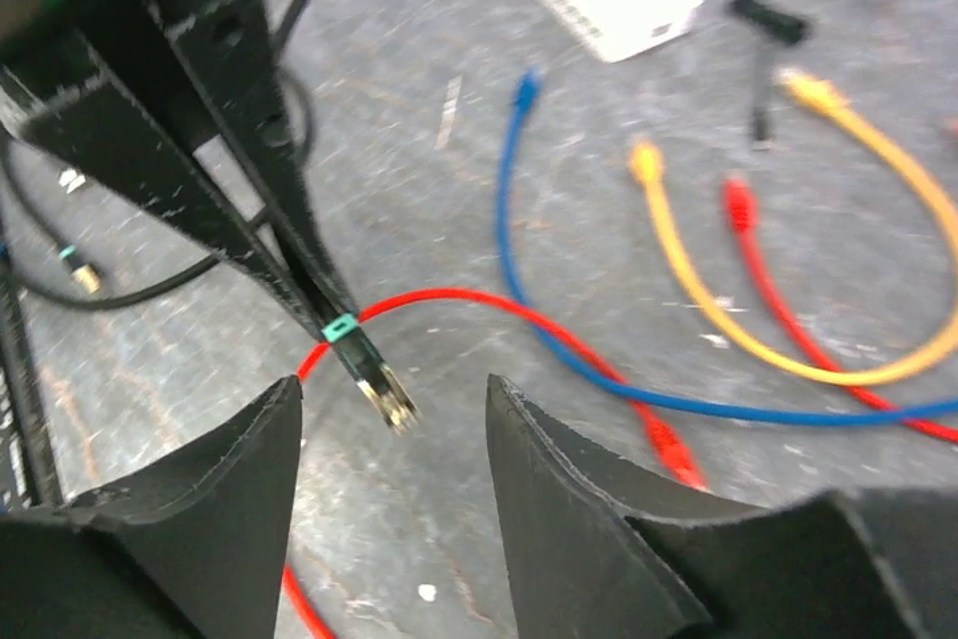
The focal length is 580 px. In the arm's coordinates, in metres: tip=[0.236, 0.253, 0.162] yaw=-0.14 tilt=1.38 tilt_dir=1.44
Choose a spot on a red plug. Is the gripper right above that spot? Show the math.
Red plug: pixel (736, 192)
Going straight down, the gripper lands at: (420, 505)
Offset right in the image ≈ 0.195 m
Offset up in the image ≈ 0.175 m
Image right, in the arm's axes = (cos(yaw), sin(yaw)) = (cos(-0.14), sin(-0.14)) = (0.990, -0.140)
Image up, in the arm's axes = (-sin(yaw), cos(yaw)) = (0.140, 0.990)
Move = offset right × image right + offset up × image up = 0.195 × (0.990, -0.140) + 0.175 × (0.140, 0.990) = (0.218, 0.146) m
Goal = tip + move = (0.236, 0.253) + (0.218, 0.146) = (0.454, 0.399) m
Distance to move = √(0.218² + 0.146²) = 0.262 m
Lined up (within 0.02 m)? 0.262 ≥ 0.02, so no
